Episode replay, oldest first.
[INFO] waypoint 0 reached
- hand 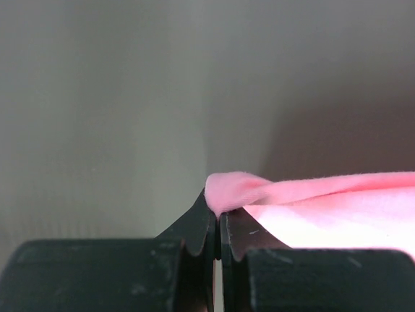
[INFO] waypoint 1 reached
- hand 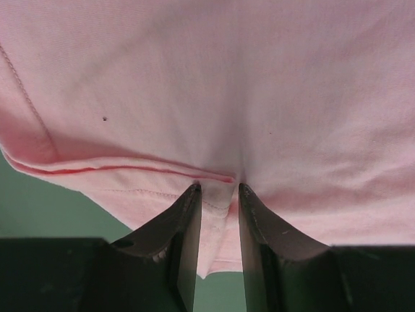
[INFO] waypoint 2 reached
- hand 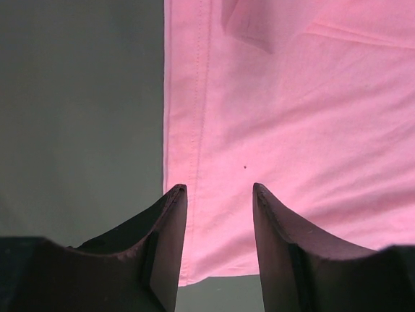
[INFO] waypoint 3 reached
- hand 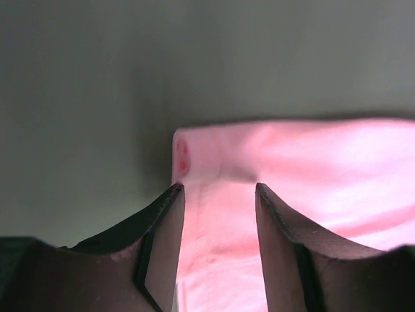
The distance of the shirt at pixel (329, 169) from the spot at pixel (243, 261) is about 9 cm.
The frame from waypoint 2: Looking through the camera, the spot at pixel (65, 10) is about 16 cm away.
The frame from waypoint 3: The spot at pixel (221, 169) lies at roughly 16 cm from the camera.
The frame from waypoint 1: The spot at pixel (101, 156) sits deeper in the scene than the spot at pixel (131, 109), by 2 cm.
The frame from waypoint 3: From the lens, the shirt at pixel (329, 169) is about 19 cm away.
